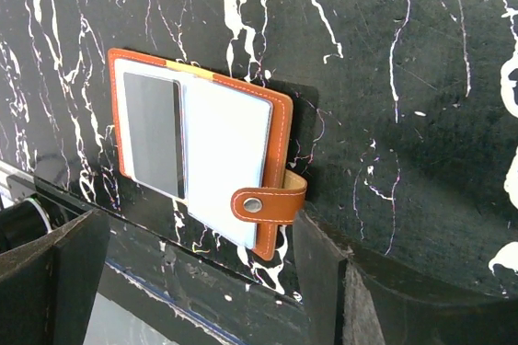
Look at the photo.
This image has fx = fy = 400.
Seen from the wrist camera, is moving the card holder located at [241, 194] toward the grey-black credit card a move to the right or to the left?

left

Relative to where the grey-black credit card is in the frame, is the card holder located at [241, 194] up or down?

down

